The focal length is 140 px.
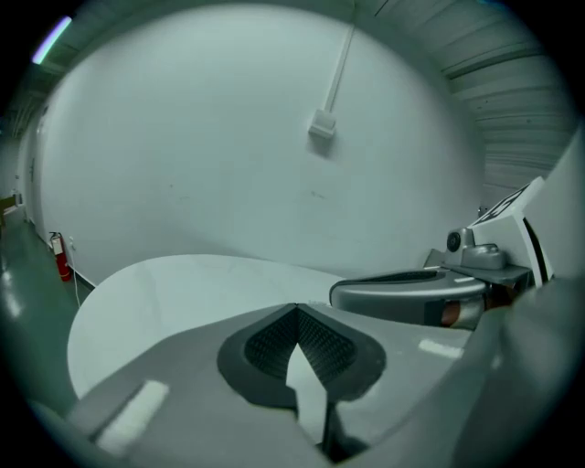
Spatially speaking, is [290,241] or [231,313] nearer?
[231,313]

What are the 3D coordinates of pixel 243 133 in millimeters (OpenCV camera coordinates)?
(-183, -364, 413)

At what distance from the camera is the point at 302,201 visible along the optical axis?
0.523 meters

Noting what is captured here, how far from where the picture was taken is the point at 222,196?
46.9 centimetres

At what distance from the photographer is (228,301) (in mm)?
311

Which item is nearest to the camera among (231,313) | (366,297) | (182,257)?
(366,297)

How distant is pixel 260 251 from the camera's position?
557 mm

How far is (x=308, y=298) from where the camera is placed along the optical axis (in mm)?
419

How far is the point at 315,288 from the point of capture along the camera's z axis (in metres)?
0.484

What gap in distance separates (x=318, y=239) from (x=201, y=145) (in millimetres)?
595

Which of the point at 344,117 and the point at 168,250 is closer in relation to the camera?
the point at 344,117

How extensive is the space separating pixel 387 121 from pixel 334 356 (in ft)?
2.689

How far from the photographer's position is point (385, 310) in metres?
0.069

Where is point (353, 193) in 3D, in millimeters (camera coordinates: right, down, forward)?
(246, -178, 544)

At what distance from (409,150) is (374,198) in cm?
34.6

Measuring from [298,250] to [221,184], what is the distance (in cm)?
40.2

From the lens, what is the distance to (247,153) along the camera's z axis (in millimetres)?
437
